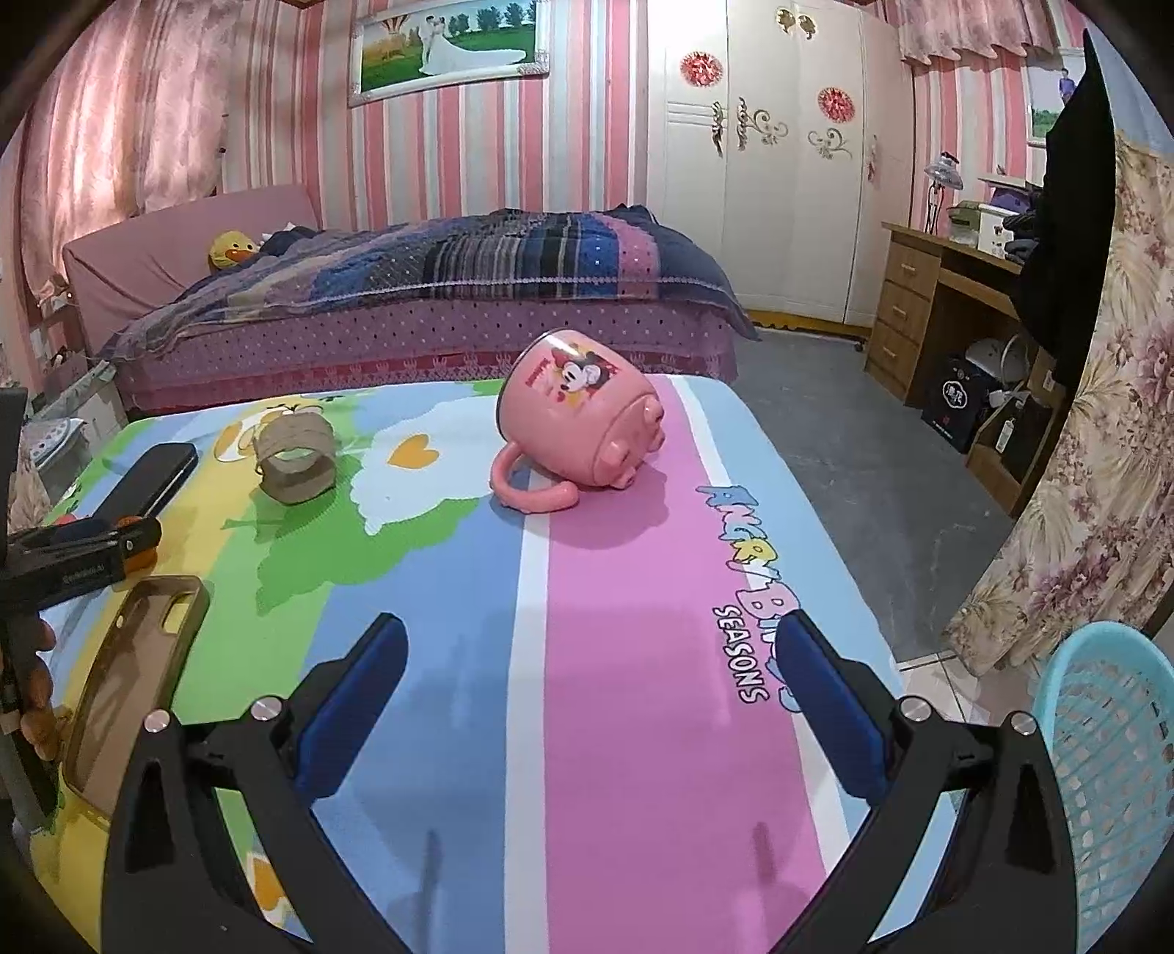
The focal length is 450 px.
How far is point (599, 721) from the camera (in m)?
0.147
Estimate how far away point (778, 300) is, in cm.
217.7
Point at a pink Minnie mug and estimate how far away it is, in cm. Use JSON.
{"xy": [580, 415], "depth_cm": 21.9}
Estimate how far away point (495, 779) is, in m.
0.127
